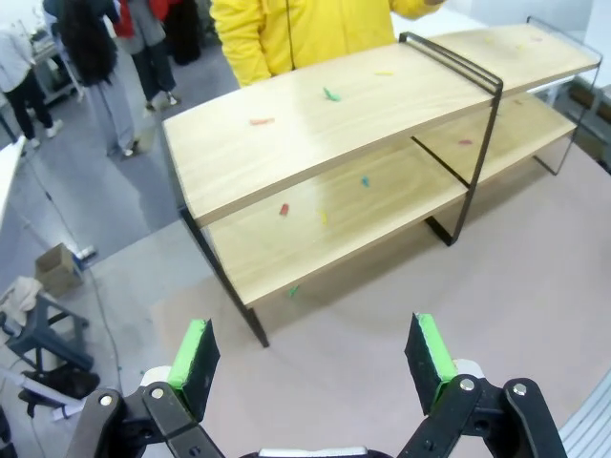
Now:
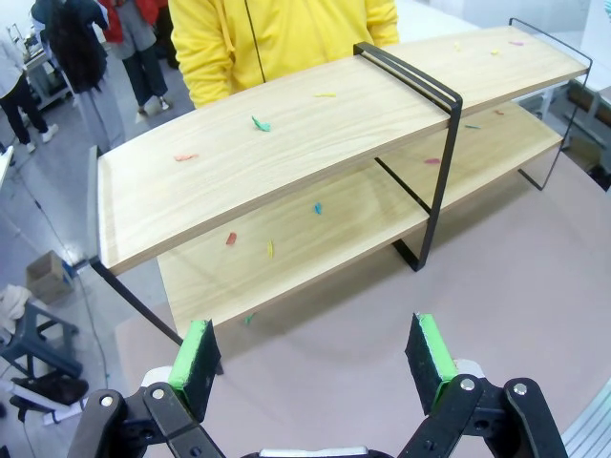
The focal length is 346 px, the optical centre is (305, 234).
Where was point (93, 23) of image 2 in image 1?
[104, 16]
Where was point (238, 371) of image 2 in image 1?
[282, 342]
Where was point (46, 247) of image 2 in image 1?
[56, 240]
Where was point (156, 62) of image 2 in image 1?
[164, 57]
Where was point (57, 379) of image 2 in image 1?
[69, 372]
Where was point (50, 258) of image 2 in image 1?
[59, 250]
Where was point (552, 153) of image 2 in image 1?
[564, 142]
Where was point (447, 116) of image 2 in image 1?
[491, 96]
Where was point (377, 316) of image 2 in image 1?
[417, 287]
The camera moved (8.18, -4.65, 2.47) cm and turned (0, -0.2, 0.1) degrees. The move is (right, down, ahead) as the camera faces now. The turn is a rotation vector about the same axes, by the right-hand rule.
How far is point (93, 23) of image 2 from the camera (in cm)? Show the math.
In image 1: (104, 16)
Lens distortion: too large to triangulate
Depth ≈ 176.4 cm
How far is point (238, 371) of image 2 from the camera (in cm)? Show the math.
In image 1: (282, 342)
Lens distortion: too large to triangulate
Depth ≈ 55.2 cm
